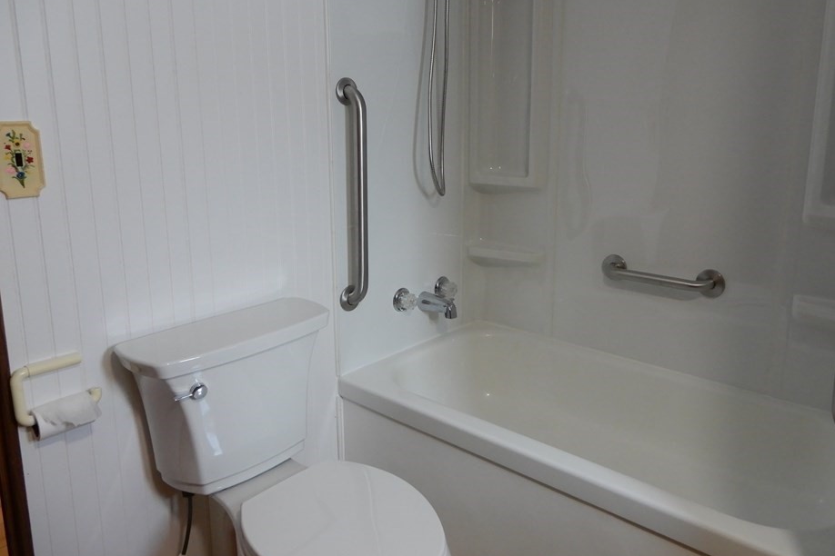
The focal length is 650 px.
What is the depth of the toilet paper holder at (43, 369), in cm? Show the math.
Edge pixels: (15, 420), (99, 388)
Actual size ≈ 18.6 cm
Size in pixels = √((99 − 15)² + (420 − 388)²) = 90 px
Distance = focal length × actual size ÷ size in pixels = 650 × 18.6 ÷ 90 = 134.3 cm
